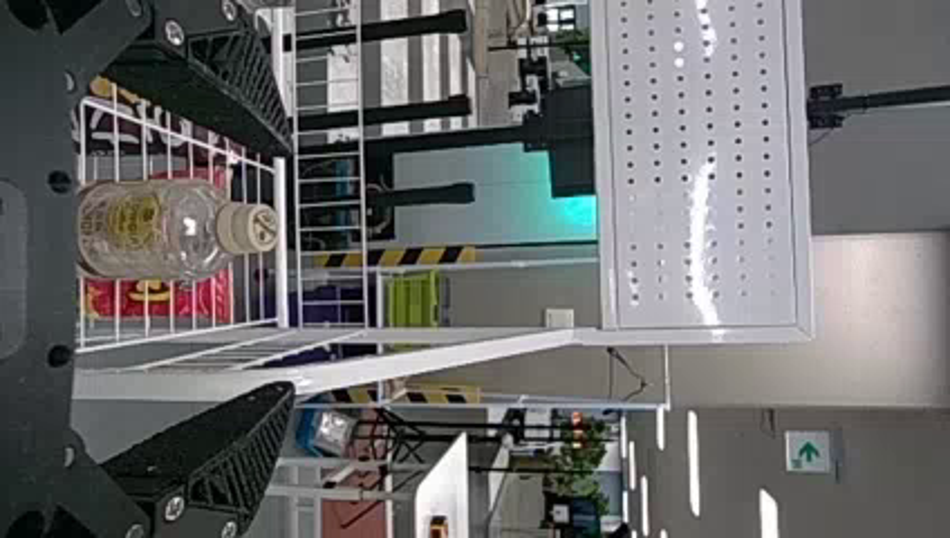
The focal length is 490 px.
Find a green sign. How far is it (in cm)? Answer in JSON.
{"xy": [807, 451], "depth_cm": 263.4}
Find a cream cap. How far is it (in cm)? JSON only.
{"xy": [247, 227], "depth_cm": 28.1}
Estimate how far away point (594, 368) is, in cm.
203.6
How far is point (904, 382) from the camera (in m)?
1.846
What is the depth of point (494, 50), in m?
6.850
